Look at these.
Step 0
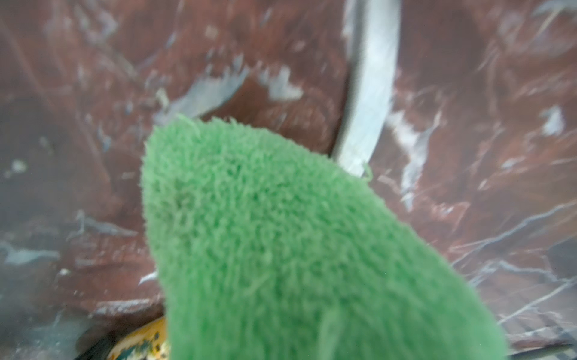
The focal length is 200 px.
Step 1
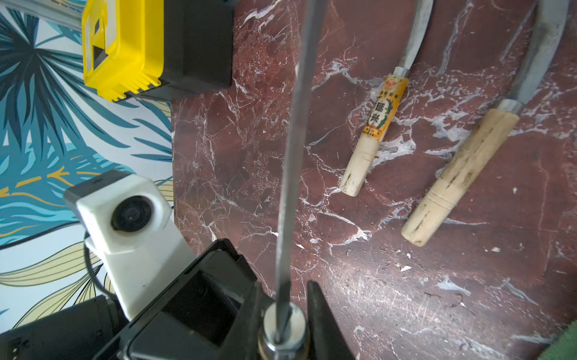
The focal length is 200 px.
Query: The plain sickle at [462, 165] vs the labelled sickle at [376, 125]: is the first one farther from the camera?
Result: no
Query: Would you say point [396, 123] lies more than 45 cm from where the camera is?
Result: no
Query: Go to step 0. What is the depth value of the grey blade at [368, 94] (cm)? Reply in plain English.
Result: Its depth is about 6.9 cm.
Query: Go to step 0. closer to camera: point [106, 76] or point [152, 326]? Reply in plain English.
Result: Point [106, 76] is nearer the lens.
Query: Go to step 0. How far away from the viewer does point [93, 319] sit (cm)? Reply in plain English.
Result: Around 12.8 cm.
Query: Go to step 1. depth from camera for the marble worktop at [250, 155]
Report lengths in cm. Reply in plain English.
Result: The marble worktop at [250, 155] sits about 38.4 cm away.
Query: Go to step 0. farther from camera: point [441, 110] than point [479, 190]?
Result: no
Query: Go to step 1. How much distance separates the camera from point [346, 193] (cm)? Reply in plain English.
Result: The depth is 26.7 cm.
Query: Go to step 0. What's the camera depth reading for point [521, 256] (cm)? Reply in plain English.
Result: 12.5 cm.
